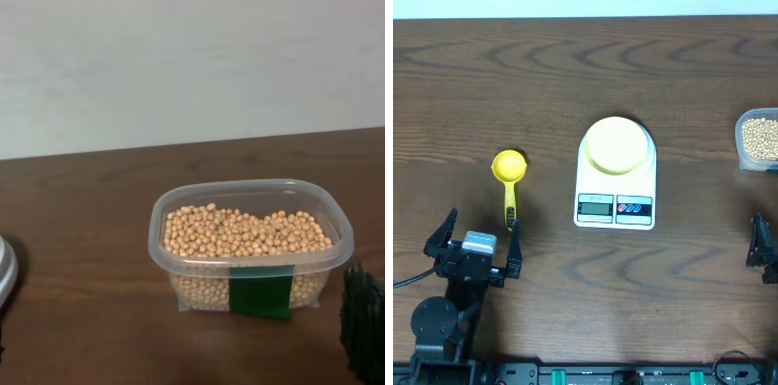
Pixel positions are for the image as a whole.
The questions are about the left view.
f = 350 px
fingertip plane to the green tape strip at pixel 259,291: 5.6 in
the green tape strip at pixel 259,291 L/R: right
